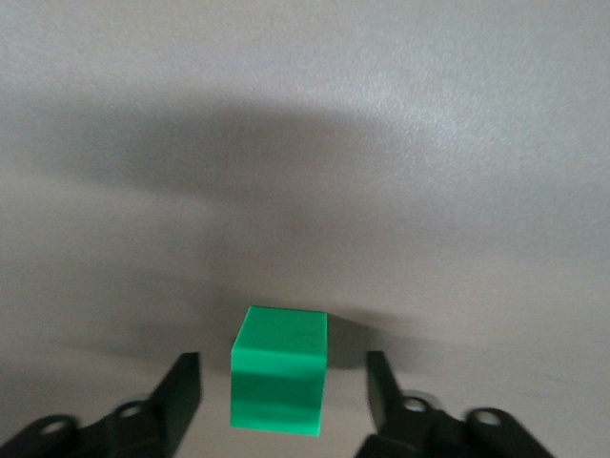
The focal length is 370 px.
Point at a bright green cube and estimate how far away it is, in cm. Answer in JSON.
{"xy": [280, 348], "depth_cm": 13.3}
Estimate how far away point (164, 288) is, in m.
0.16
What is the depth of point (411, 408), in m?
0.11
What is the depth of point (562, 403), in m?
0.17
